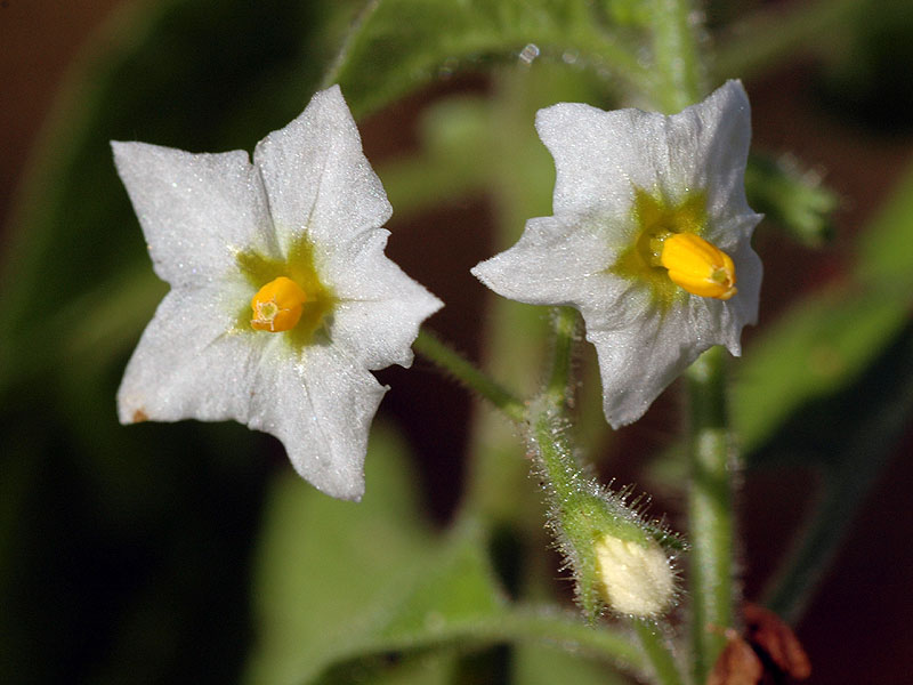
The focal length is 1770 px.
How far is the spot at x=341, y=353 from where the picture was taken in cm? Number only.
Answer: 7.3
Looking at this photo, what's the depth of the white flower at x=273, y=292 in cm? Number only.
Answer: 7.3
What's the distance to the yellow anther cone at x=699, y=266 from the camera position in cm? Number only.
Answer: 7.0
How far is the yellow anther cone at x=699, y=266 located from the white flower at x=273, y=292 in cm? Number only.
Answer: 1.8
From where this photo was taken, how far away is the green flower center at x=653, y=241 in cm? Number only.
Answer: 7.3
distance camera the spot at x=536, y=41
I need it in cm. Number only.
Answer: 8.4
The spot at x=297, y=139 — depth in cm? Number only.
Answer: 7.2
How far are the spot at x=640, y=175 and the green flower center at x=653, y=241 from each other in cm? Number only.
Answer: 0.3
